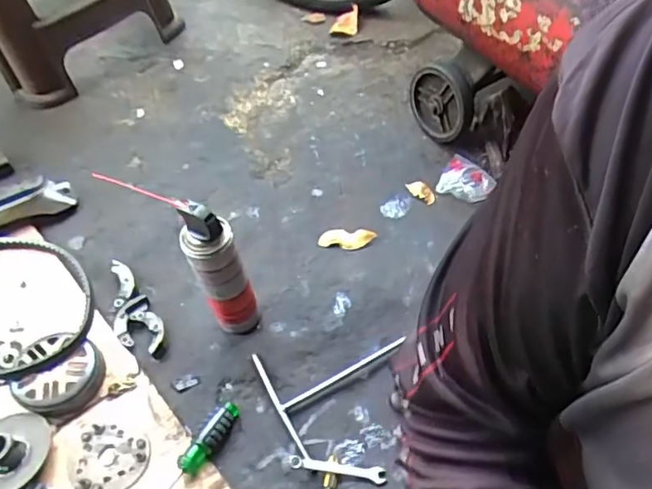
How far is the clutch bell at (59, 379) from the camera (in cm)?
79.9
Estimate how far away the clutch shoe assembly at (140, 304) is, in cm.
86.5
